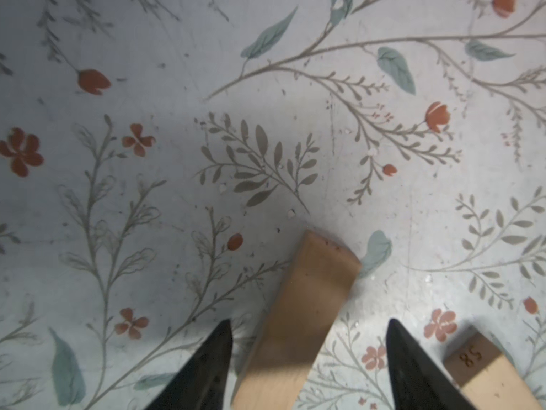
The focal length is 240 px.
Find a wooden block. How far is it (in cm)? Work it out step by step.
Location: (325, 266)
Endpoints: (267, 317), (322, 343)
Size in the image = sqrt((322 - 267)**2 + (343 - 317)**2) = 61 px
Actual size ~ 2.5 cm
Distance = focal length * actual size / size in the image = 240 * 2.5 / 61 = 9.8 cm
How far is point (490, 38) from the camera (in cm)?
10.6
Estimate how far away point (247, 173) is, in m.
0.104
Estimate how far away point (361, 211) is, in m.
0.110
